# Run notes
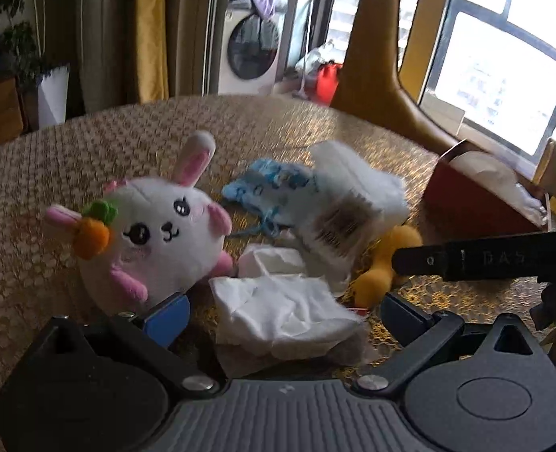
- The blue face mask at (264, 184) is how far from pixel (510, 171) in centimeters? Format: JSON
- {"value_cm": 32.3}
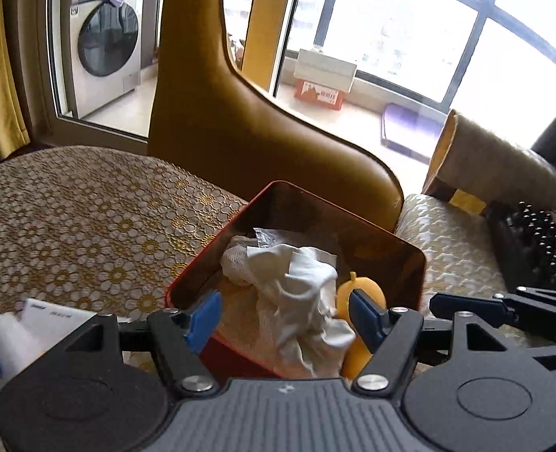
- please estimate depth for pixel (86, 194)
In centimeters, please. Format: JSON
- {"value_cm": 33.7}
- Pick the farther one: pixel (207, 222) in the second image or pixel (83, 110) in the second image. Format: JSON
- {"value": "pixel (83, 110) in the second image"}
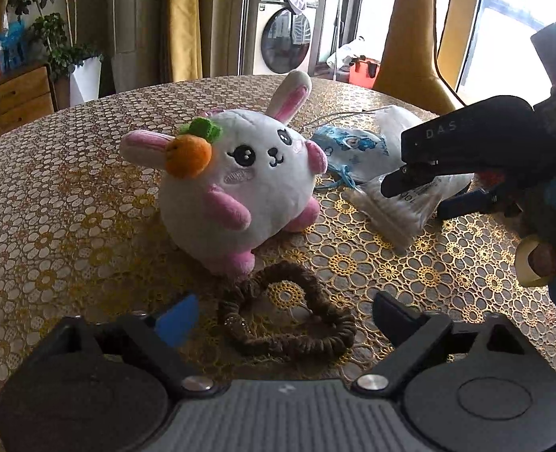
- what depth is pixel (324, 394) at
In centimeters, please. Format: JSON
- {"value_cm": 5.7}
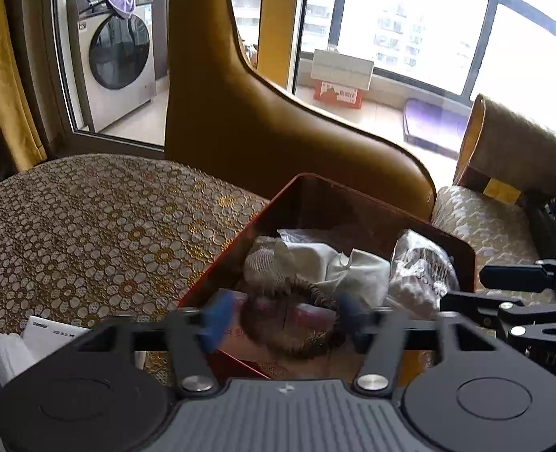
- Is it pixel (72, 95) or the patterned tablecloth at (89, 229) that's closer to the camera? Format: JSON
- {"value": "patterned tablecloth at (89, 229)"}
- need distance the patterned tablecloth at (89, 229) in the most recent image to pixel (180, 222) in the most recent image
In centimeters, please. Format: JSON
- {"value_cm": 11.1}
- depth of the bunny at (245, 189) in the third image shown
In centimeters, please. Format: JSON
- {"value_cm": 15.6}
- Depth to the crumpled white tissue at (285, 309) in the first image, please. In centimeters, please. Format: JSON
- {"value_cm": 18.4}
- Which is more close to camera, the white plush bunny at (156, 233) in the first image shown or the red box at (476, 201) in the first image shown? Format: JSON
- {"value": "white plush bunny"}
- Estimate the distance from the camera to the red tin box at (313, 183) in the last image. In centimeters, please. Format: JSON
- {"value_cm": 27.5}
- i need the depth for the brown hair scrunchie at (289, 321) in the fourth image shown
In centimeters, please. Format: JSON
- {"value_cm": 18.1}
